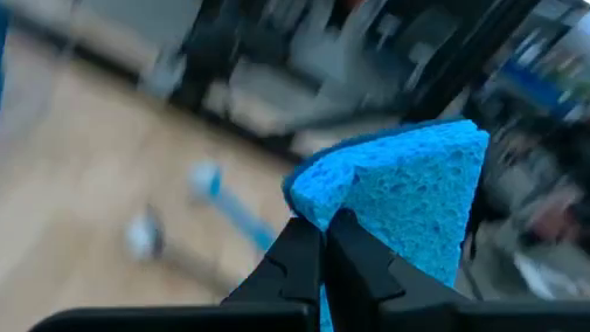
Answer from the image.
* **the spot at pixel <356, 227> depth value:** 92 millimetres
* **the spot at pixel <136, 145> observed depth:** 518 millimetres
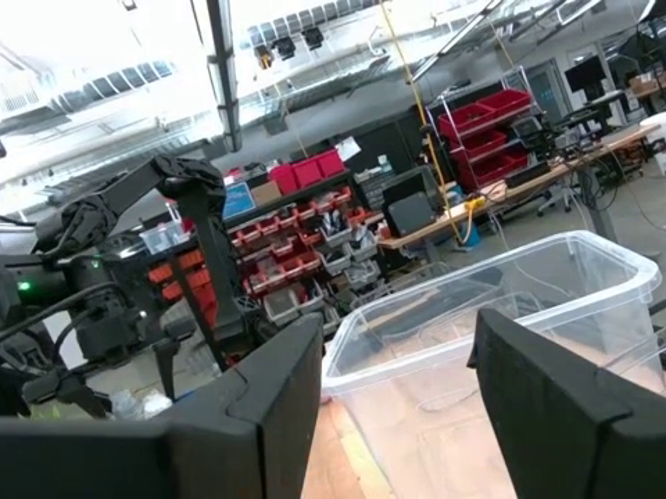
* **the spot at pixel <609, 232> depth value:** 2874 millimetres
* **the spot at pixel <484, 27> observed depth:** 4899 millimetres
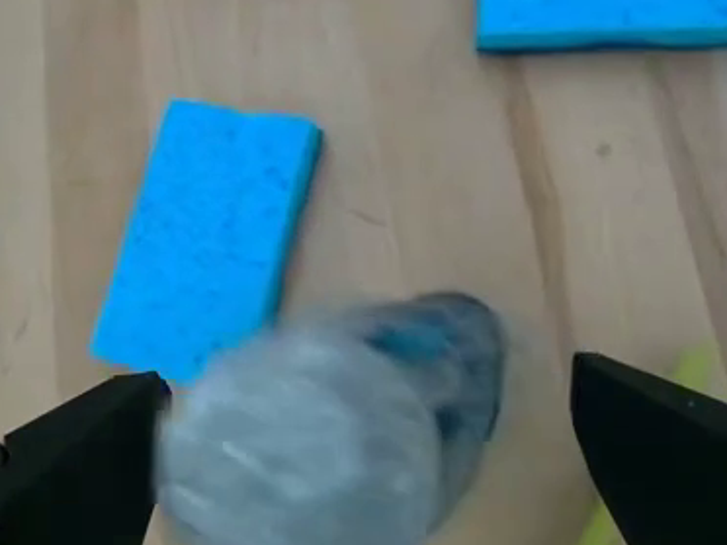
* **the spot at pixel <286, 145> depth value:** 228 millimetres
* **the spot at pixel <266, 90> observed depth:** 251 millimetres
